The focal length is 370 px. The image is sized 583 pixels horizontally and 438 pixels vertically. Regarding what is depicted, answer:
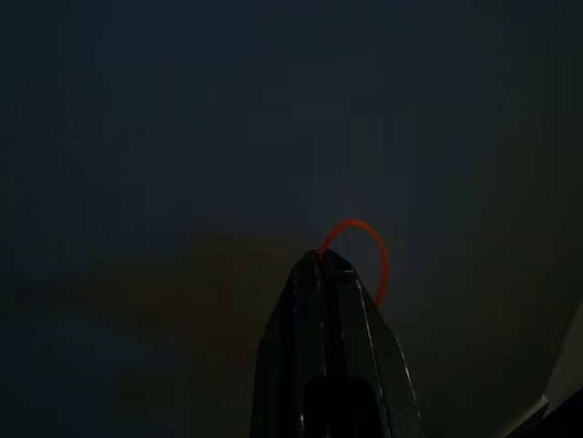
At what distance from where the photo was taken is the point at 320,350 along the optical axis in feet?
0.227

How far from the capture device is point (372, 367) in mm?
67

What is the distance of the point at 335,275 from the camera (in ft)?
0.296

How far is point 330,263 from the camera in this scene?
96 millimetres

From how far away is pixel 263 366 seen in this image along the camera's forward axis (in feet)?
0.243

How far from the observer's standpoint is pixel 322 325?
0.074 metres

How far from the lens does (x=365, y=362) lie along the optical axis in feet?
0.221

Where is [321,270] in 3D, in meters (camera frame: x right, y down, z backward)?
(0.007, 0.013, -0.094)

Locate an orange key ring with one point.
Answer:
[371, 246]

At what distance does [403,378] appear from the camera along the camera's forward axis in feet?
0.221
